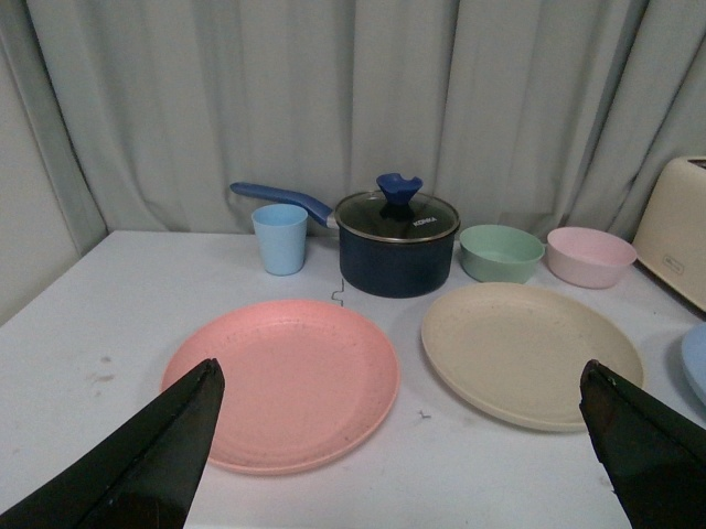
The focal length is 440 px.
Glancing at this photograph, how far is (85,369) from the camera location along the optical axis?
1.514ft

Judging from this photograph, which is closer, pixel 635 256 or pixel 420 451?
pixel 420 451

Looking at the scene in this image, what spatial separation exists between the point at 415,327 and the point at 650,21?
0.468m

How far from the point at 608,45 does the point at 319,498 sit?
60.3cm

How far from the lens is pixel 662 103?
1.897ft

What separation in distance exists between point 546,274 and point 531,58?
11.62 inches

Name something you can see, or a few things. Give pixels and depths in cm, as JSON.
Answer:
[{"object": "pink plate", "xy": [289, 380], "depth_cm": 44.6}, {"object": "beige plate", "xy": [530, 351], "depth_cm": 48.7}]

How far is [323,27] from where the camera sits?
1.777 ft

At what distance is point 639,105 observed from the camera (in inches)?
22.83

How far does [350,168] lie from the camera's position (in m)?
0.650

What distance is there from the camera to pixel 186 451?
83 millimetres

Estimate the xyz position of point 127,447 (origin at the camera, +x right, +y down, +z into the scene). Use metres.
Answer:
(-0.037, 0.029, 0.071)

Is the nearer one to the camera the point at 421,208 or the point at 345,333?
the point at 345,333

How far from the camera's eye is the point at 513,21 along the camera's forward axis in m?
0.523

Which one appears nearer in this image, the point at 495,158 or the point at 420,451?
the point at 420,451

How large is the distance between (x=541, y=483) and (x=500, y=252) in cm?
38.5

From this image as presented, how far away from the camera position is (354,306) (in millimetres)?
567

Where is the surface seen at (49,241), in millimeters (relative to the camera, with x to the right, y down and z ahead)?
(-421, -40, 604)
